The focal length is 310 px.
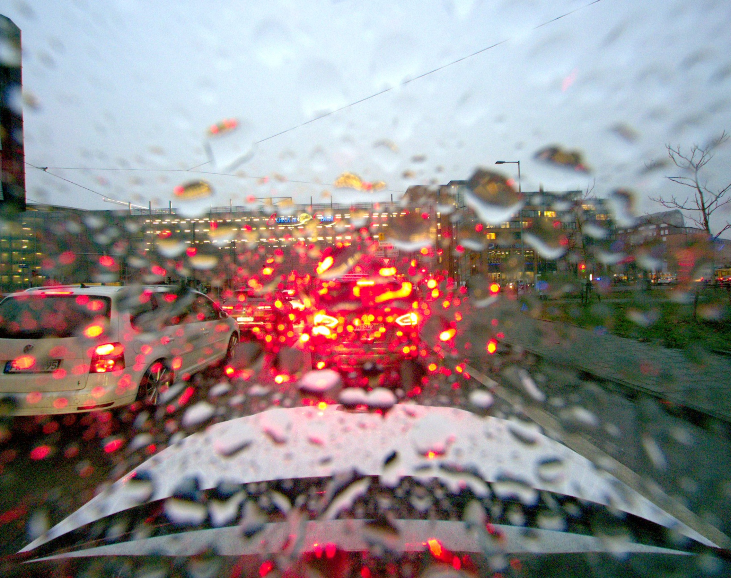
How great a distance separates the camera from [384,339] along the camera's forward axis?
15.8ft

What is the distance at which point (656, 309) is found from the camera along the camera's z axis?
1302cm

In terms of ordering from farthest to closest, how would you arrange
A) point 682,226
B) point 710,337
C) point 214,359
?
1. point 682,226
2. point 710,337
3. point 214,359

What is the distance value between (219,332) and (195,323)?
0.88 metres

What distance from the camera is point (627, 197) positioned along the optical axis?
14.0 metres

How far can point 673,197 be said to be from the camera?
9006mm

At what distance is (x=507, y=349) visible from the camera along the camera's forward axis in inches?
300

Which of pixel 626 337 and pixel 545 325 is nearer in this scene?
pixel 626 337

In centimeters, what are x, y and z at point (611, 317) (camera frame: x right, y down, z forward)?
(839, 96, 1091)

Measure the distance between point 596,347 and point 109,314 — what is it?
849 centimetres

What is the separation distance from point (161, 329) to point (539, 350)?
7.19 metres

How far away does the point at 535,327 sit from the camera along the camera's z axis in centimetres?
962

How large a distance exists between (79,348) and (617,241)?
18804mm

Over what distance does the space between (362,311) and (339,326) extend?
0.44 meters

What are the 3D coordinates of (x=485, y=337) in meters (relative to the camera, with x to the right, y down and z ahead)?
(3.43, 1.36, 9.06)

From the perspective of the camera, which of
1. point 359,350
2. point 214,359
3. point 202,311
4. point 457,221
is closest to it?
point 359,350

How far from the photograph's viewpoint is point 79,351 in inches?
130

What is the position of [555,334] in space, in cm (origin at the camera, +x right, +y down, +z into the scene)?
(508, 118, 853)

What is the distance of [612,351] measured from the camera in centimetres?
636

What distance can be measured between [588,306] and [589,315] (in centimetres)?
248

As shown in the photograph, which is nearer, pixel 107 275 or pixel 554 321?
pixel 107 275

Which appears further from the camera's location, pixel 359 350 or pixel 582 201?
pixel 582 201

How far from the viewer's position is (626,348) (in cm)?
651
